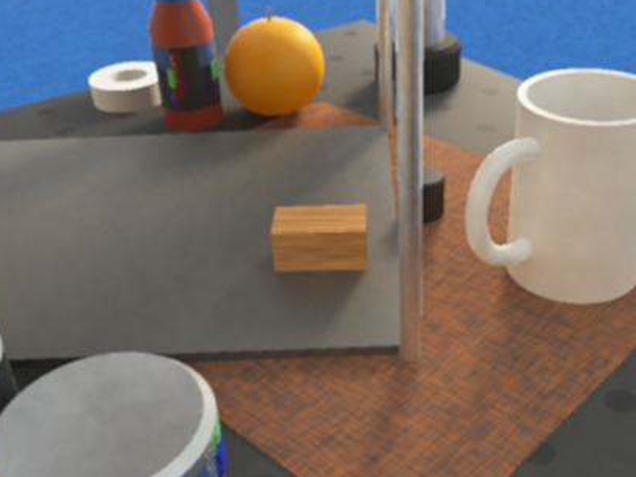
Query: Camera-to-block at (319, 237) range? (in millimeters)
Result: 420
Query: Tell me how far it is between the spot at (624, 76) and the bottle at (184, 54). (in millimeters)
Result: 311
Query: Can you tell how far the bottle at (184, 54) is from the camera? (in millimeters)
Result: 584
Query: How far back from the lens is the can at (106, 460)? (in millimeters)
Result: 285
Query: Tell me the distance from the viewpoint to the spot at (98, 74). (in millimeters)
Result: 673
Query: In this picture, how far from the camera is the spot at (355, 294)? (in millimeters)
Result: 410
